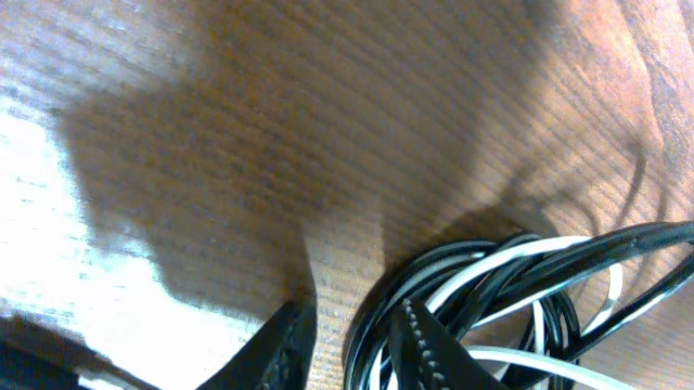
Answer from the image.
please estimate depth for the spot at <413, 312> 8.3 centimetres
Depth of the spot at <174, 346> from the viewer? 8.6 centimetres
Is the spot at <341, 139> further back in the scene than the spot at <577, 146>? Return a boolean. false
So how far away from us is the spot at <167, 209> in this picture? 7.2 centimetres
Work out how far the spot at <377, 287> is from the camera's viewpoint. 10.1 centimetres
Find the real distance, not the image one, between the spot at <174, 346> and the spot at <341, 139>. 6.5 centimetres
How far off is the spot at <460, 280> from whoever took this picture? 10.1 centimetres
